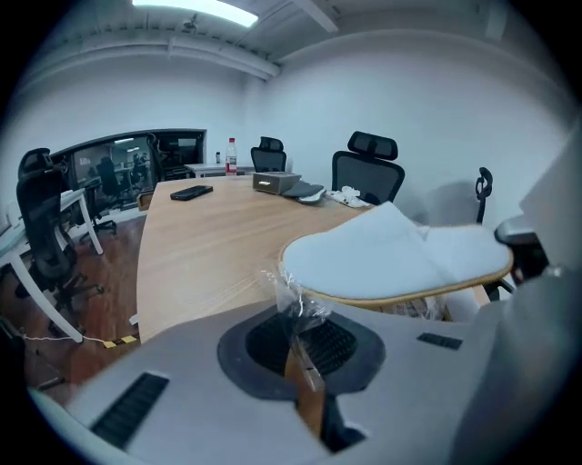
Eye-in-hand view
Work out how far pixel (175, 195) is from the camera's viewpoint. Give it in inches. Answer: 13in.
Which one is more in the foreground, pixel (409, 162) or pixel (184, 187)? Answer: Pixel (184, 187).
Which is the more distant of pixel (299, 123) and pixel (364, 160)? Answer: Pixel (299, 123).
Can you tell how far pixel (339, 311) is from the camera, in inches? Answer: 3in.
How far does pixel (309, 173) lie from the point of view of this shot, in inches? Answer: 69in.
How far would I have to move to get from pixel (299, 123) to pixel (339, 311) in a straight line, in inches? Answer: 86in.
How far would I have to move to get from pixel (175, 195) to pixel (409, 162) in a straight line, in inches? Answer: 65in.
